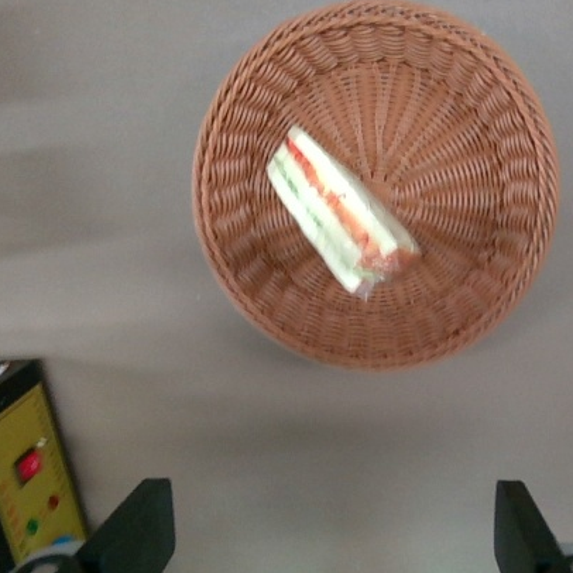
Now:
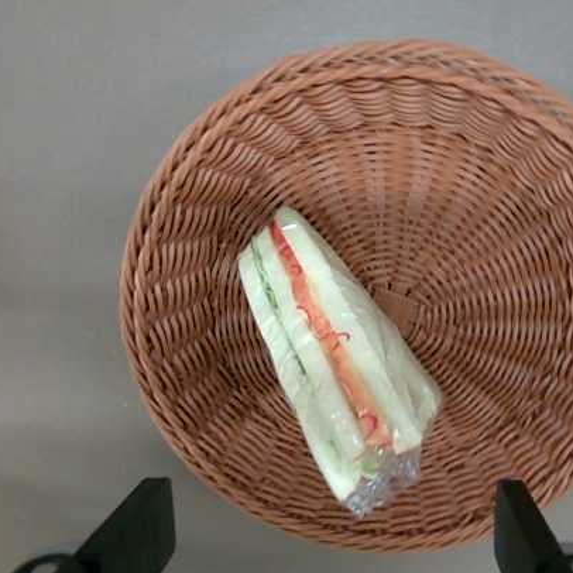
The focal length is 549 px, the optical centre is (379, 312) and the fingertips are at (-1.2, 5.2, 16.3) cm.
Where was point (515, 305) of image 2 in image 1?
[462, 178]
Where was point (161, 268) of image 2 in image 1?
[217, 180]
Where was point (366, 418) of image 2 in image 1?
[362, 240]
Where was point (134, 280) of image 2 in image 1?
[201, 188]
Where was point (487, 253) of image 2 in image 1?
[436, 142]
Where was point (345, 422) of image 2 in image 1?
[348, 245]
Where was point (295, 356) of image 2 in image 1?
[312, 214]
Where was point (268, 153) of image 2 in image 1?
[277, 93]
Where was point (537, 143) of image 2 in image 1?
[454, 57]
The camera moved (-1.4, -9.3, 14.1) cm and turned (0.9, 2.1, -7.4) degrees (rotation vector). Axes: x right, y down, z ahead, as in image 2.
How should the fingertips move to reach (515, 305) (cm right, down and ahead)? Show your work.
Match in image 1: (462, 178)
Lens distortion: small
Corrected for the turn = (462, 178) rotated by (-0.9, -2.1, 7.4) degrees = (457, 198)
Parallax in y = 198 - 305 = -107 px
Pixels from centre = 198 - 312 = -114 px
Depth = (focal length * move down - pixels from centre * move ahead) / parallax = (549 * (-9.3) - (-114) * 14.1) / (-107) = (-5105.7 - (-1607.4)) / (-107) = -3498.3 / (-107) = 32.7 cm
Right of the camera = (x - centre x) * depth / focal length = (515 - 379) * 32.7 / 549 = 8.1 cm
Down from the camera = (y - centre y) * depth / focal length = (305 - 312) * 32.7 / 549 = -0.4 cm
Offset = (right, down, depth) - fingertips = (8.1, -0.4, 32.7) - (-1.2, 5.2, 16.3) = (9.3, -5.6, 16.4) cm
Is that point where the fingertips would close? no
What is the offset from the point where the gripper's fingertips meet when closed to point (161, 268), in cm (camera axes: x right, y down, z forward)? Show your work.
Match in image 1: (217, 180)
Lens distortion: small
Corrected for the turn = (217, 180) rotated by (-0.9, -2.1, 7.4) degrees = (214, 166)
Parallax in y = 166 - 268 = -102 px
Pixels from centre = 166 - 312 = -146 px
Depth = (focal length * move down - pixels from centre * move ahead) / parallax = (549 * (-9.3) - (-146) * 14.1) / (-102) = (-5105.7 - (-2058.6)) / (-102) = -3047.1 / (-102) = 29.9 cm
Right of the camera = (x - centre x) * depth / focal length = (161 - 379) * 29.9 / 549 = -11.9 cm
Down from the camera = (y - centre y) * depth / focal length = (268 - 312) * 29.9 / 549 = -2.4 cm
Offset = (right, down, depth) - fingertips = (-11.9, -2.4, 29.9) - (-1.2, 5.2, 16.3) = (-10.7, -7.6, 13.6) cm
Is that point where the fingertips would close? no
